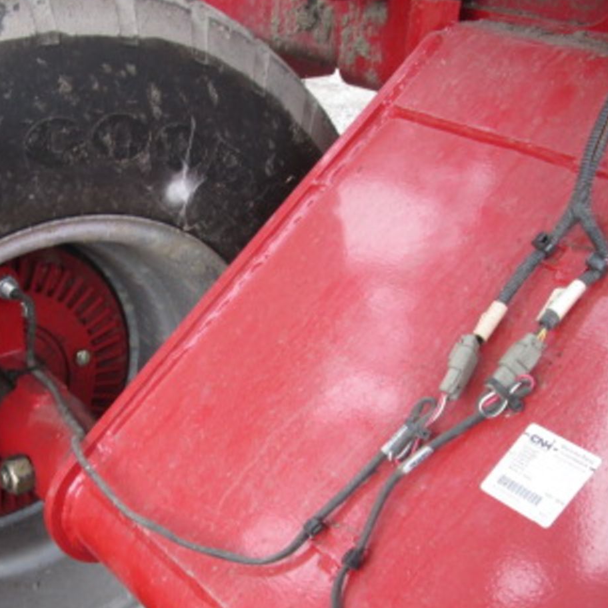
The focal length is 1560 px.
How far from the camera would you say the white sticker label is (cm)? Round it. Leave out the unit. 121
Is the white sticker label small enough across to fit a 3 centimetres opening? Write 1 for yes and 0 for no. 0
